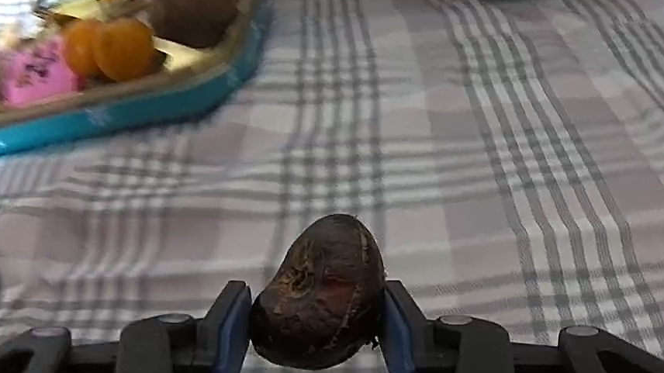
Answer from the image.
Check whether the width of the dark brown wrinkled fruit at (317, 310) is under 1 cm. No.
